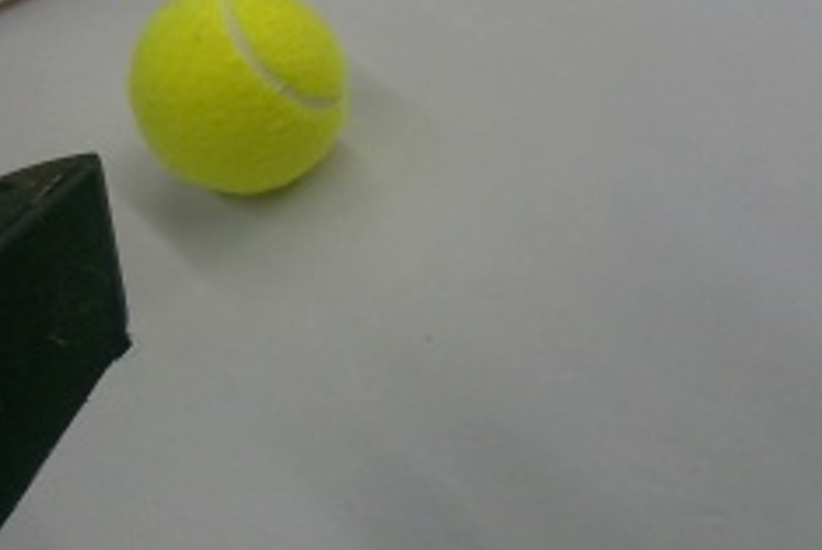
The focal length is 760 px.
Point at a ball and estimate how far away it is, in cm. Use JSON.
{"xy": [243, 85], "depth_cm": 21.0}
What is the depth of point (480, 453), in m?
0.189
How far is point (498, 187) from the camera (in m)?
0.252
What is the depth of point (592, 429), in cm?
19.3
